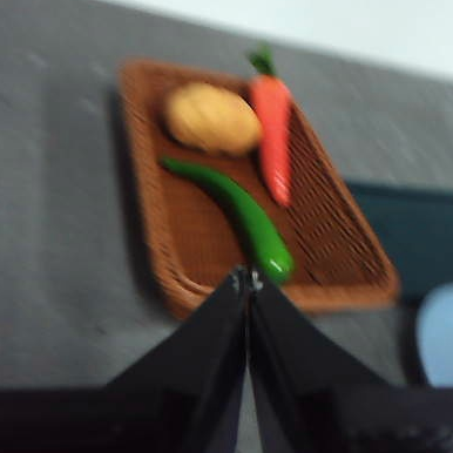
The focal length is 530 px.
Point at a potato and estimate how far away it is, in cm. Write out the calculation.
Location: (210, 119)
Opposite edges: (166, 104), (259, 135)
Apparent size = √((259 - 166)² + (135 - 104)²) = 98 px
Physical size ≈ 9.5 cm
Distance from the camera = focal length · physical size / apparent size = 530 · 9.5 / 98 = 51.4 cm
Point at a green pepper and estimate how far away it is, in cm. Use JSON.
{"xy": [270, 254], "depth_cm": 41.3}
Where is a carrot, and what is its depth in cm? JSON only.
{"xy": [270, 97], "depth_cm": 54.1}
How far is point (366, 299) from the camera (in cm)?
38.7
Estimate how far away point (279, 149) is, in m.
0.52
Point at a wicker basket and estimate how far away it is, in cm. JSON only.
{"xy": [344, 268], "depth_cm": 44.3}
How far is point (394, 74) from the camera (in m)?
0.92
